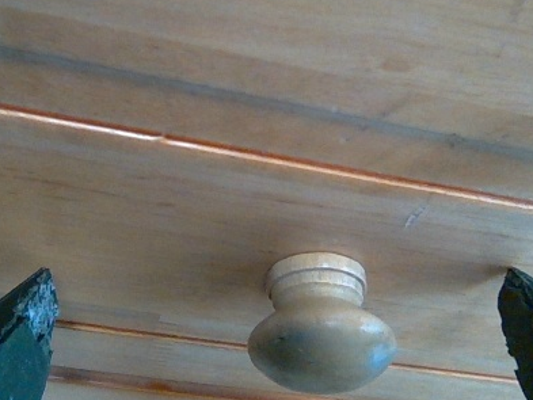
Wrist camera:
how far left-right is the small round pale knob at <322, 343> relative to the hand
right by 8 mm

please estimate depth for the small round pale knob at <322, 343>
87 mm

